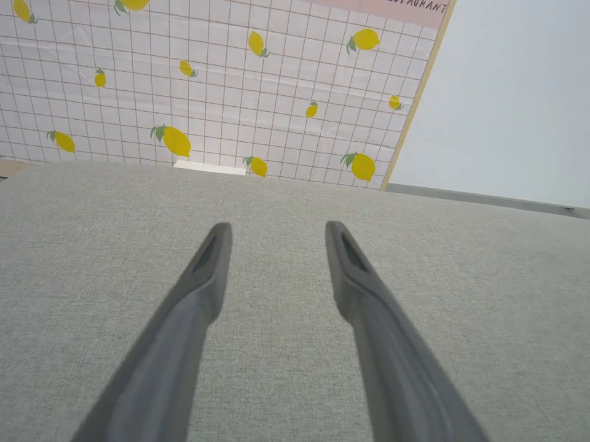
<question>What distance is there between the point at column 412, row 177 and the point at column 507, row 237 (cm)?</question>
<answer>76.6 centimetres.</answer>
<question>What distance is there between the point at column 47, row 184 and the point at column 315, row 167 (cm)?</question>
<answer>68.3 centimetres.</answer>
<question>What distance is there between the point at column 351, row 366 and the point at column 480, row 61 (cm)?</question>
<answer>105.5 centimetres.</answer>
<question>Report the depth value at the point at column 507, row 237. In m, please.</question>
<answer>0.402 metres.</answer>
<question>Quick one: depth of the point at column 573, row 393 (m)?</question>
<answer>0.225 metres.</answer>
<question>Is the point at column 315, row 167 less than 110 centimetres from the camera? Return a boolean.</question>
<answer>True</answer>
